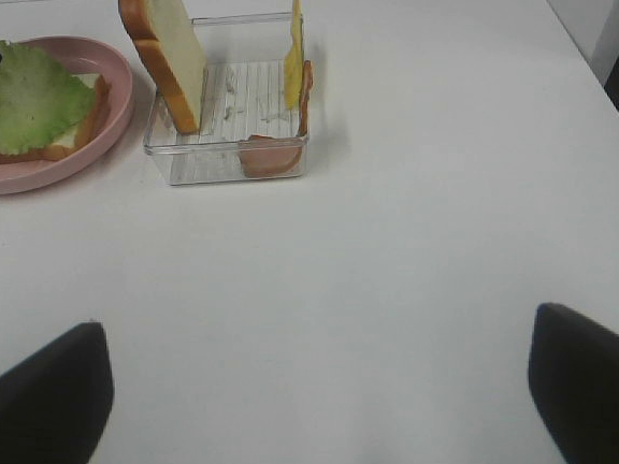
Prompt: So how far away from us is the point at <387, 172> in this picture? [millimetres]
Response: ~453 millimetres

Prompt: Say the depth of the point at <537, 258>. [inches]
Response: ~15.4 inches

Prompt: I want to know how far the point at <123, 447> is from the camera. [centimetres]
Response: ~32.9 centimetres

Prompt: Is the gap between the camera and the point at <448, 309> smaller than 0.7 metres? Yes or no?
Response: yes

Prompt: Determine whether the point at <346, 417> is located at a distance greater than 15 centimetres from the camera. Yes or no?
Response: yes

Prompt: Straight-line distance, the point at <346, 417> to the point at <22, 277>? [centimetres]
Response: ~26.2 centimetres

